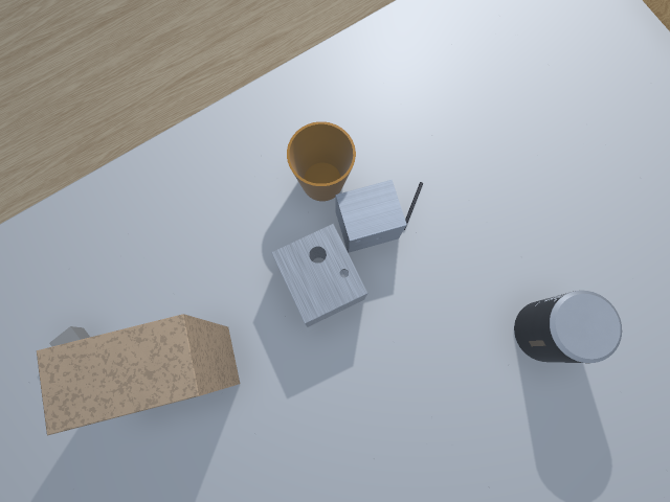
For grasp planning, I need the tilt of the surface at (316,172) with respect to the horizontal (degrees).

1 degree

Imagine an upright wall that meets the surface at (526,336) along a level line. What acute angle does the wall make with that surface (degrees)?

0 degrees

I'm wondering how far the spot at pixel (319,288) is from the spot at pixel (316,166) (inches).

7.1 inches

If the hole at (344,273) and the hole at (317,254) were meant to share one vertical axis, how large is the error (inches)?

1.4 inches

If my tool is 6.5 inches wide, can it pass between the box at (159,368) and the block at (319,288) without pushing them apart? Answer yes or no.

No

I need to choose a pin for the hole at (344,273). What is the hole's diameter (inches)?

0.4 inches

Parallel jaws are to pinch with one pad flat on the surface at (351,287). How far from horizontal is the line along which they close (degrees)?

90 degrees

